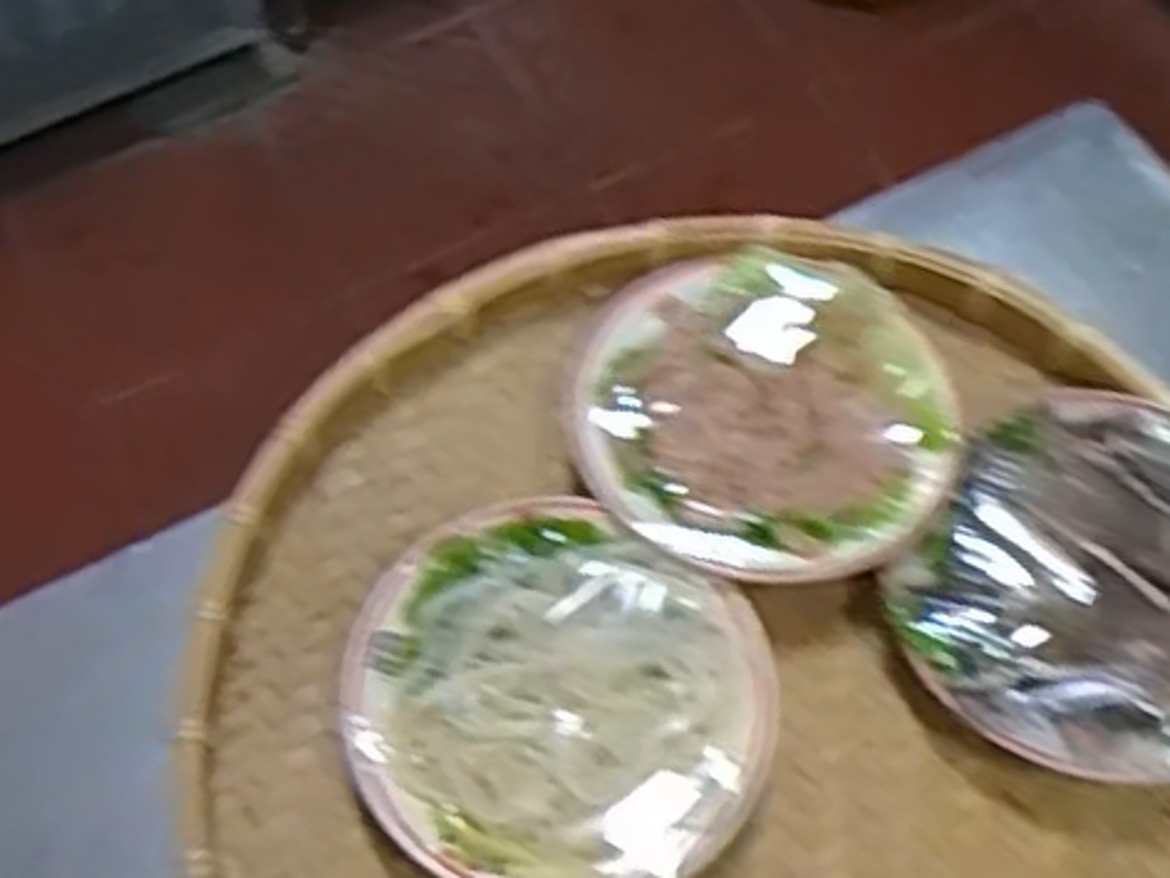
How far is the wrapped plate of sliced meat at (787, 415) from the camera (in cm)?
60.3
